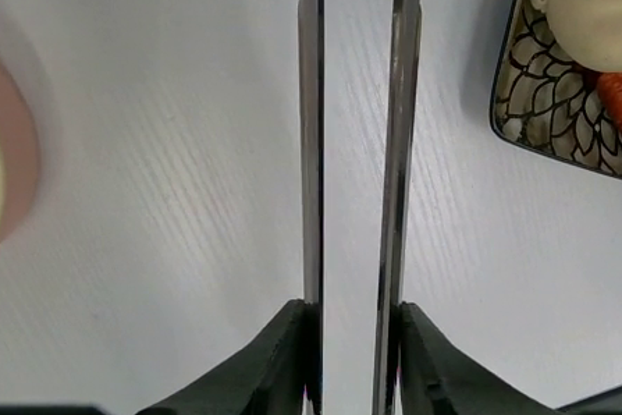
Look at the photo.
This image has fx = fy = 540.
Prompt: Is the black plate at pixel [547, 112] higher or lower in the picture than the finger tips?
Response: higher

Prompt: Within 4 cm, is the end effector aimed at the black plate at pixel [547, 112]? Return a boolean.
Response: false

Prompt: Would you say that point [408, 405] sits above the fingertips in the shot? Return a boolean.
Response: false

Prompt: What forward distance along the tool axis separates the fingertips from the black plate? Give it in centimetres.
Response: 12.5 cm

